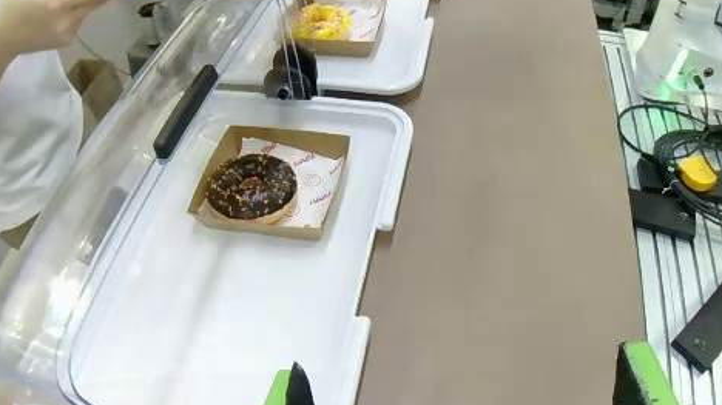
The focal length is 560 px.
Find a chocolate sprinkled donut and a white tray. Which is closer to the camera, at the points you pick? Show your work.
Chocolate sprinkled donut: at (252, 187), depth ≈ 55.0 cm
White tray: at (190, 325), depth ≈ 47.6 cm
Compare the depths: 47.6 < 55.0
Closer: white tray
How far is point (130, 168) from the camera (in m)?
0.34
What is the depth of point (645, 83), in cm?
96.1
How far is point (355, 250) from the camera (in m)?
0.53
